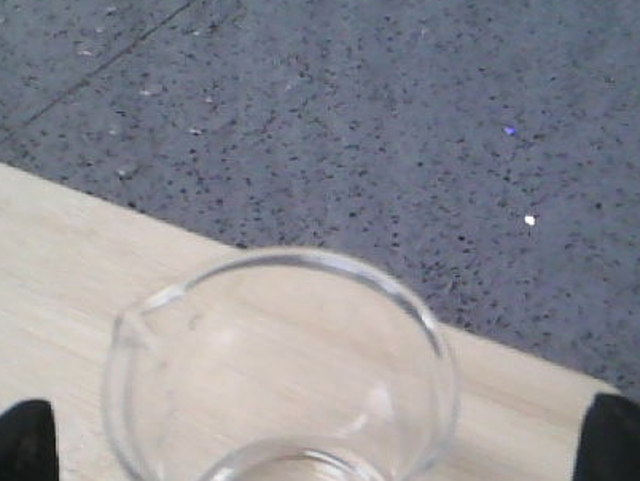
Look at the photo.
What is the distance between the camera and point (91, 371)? 7.1 inches.
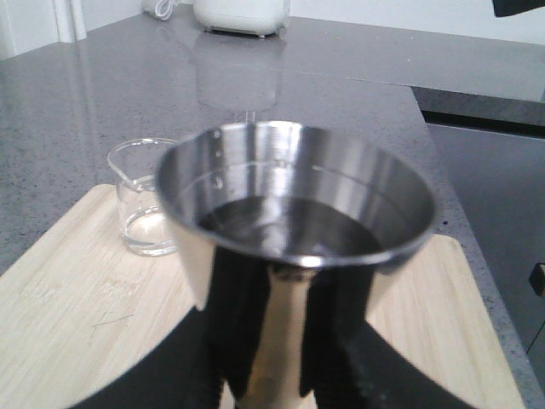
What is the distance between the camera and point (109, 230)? 11.1 inches.
